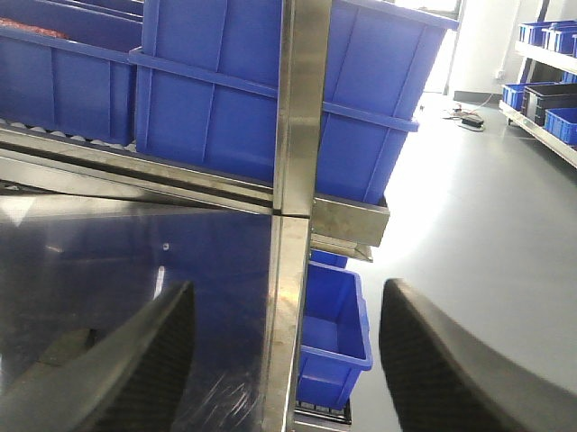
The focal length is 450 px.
Query: How far into the scene is the point at (x=425, y=229), counting from the camera (cm)? Round it. Say it as you would aloud.
Result: two hundred fifty-six centimetres
Query: For the log: distance between the point at (x=75, y=189) and the point at (x=425, y=229) (cm)? Round it. Say it as you would aloud.
Result: two hundred sixteen centimetres
Query: How far is the point at (x=224, y=119) to the point at (x=148, y=282) (cm)? Round it. Say it as you would aloud.
Result: thirty-three centimetres
Query: How far away from the viewer does the point at (x=75, y=189) sit (cm)? Round it. Say it as you would aloud.
Result: seventy-three centimetres
